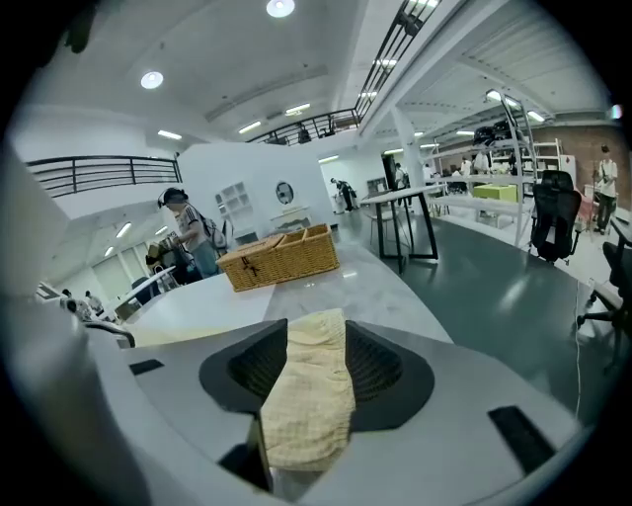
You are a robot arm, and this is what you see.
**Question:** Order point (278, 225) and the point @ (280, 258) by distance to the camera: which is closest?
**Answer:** point @ (280, 258)

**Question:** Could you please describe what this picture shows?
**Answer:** A gripper's dark jaws hold a piece of pale cloth at a white table with a woven container on it, in a large, bright indoor space with people, tables and chairs.

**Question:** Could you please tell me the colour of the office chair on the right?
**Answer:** The office chair is black.

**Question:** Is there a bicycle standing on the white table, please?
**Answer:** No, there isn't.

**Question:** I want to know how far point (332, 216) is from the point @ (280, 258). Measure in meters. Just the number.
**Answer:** 3.64

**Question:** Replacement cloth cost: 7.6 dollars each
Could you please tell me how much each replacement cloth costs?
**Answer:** 7.6 dollars

